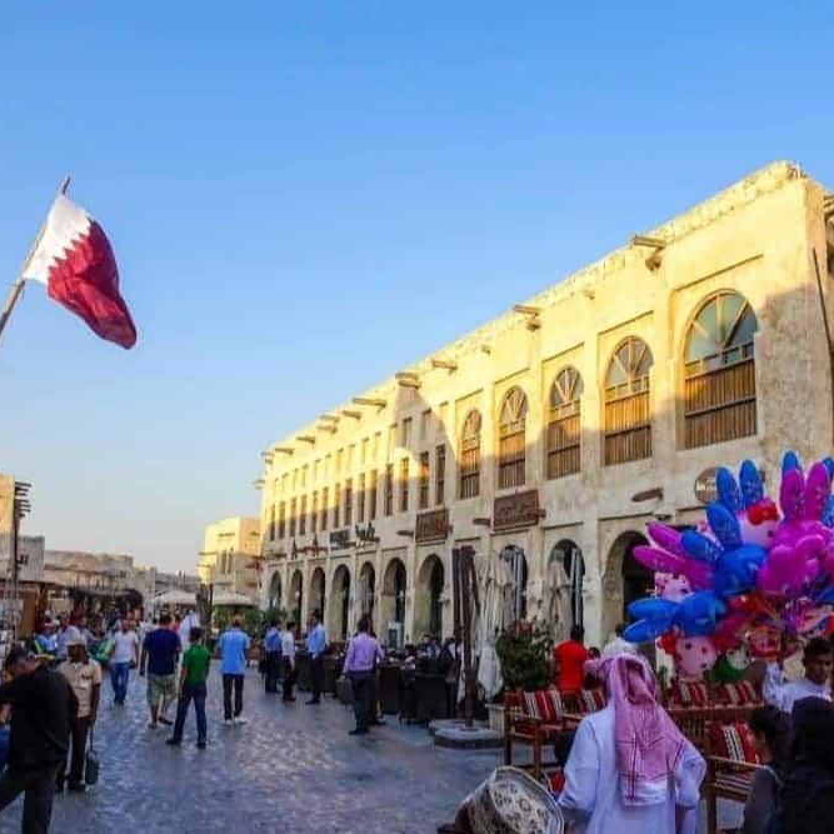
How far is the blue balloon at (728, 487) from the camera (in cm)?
617.2
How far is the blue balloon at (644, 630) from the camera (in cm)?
598.4
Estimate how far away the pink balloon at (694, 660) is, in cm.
600.4
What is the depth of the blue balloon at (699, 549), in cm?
597.3
